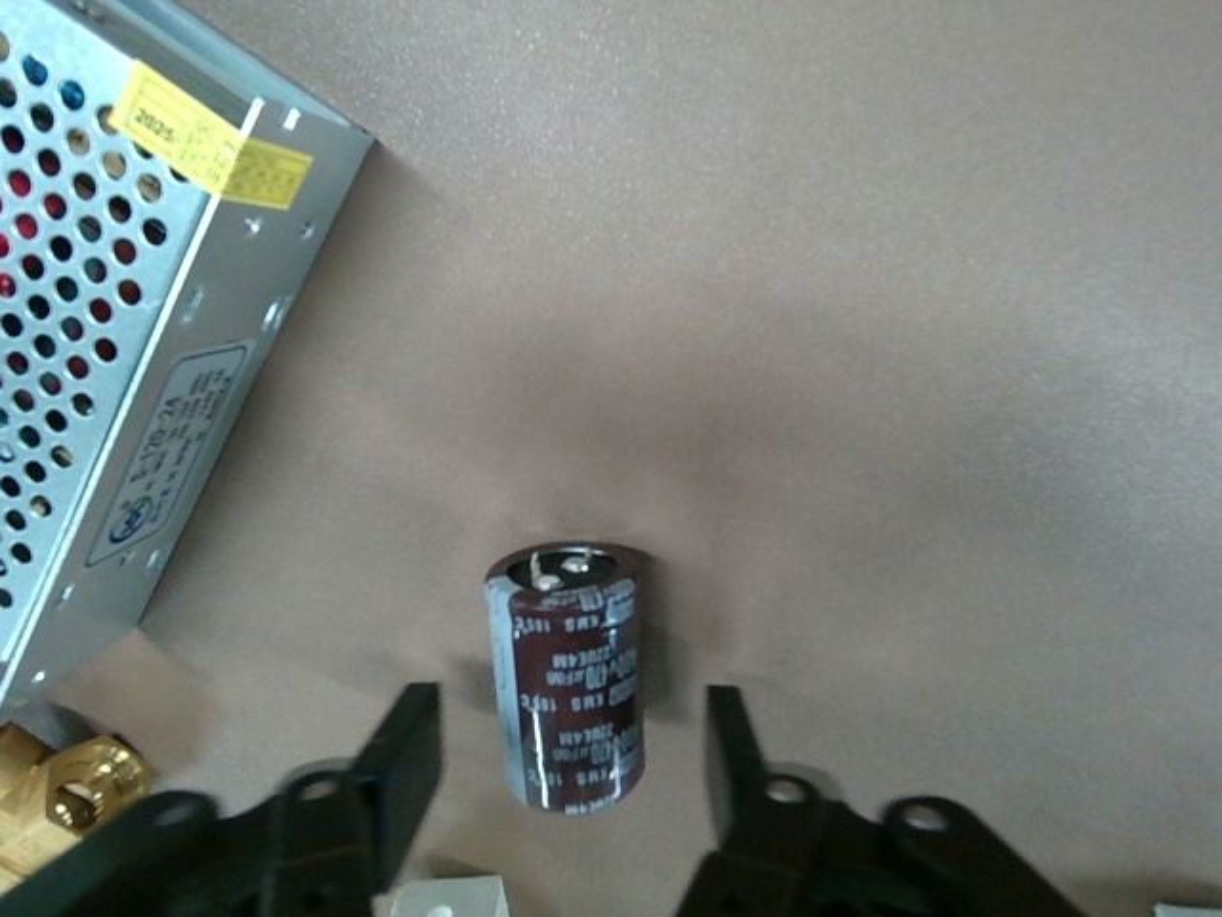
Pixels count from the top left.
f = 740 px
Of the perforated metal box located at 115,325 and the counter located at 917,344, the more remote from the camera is the counter.
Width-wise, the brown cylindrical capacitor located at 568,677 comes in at 2.8 cm.
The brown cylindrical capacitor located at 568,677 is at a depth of 13.5 cm.
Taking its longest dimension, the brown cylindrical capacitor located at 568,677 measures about 5.2 cm.
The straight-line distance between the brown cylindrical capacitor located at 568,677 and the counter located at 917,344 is 9.0 cm.
